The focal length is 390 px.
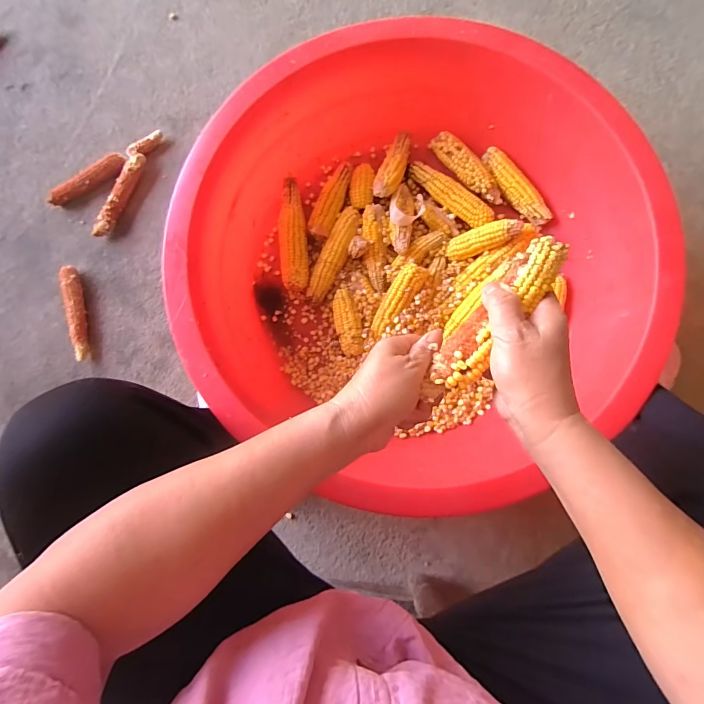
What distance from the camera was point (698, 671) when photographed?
0.225m

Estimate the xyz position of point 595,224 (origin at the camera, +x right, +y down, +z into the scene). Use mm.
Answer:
(378, -201, 608)

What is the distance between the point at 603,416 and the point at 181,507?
49.8 cm

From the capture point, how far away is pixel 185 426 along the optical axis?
356mm

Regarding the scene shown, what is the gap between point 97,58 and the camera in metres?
0.761

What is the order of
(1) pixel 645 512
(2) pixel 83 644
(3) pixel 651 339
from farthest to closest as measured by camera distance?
(3) pixel 651 339 → (1) pixel 645 512 → (2) pixel 83 644

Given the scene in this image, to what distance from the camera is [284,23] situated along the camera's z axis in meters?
0.736

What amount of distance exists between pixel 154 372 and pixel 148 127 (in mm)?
495

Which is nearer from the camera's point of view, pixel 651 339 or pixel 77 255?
pixel 651 339

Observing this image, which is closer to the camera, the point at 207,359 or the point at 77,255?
the point at 207,359

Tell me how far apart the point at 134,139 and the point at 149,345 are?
16.77 inches

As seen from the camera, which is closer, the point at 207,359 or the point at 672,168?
the point at 207,359

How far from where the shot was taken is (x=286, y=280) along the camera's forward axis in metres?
0.656

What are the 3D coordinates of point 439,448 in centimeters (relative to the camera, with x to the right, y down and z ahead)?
(13.3, 14.5, 61.1)

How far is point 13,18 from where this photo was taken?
772 millimetres

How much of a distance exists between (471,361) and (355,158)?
559 millimetres

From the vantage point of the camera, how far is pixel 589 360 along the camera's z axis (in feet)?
1.898

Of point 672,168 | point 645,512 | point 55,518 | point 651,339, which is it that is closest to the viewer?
point 645,512

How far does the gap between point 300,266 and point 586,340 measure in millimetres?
468

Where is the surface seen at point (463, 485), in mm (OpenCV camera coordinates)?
(140, 166, 506)

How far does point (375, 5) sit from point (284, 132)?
384mm

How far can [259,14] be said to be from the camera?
74.8cm

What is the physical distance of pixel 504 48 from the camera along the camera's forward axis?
1.755 feet
